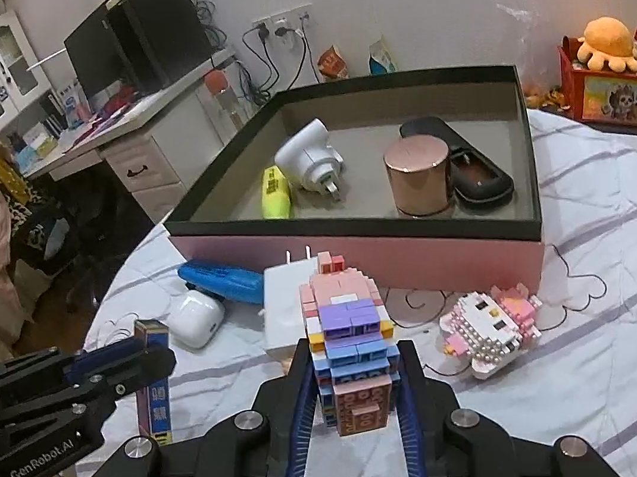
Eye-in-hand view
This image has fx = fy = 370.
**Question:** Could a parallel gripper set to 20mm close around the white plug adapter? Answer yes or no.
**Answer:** no

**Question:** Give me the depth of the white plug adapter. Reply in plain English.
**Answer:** It's about 305mm away.

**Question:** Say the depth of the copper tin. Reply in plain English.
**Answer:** Its depth is about 233mm.

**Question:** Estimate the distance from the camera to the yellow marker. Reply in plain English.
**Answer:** Its depth is about 322mm.

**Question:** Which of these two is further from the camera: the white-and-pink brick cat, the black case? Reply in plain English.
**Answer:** Probably the black case.

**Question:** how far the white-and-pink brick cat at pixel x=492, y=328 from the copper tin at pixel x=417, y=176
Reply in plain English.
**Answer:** Straight line: 110mm.

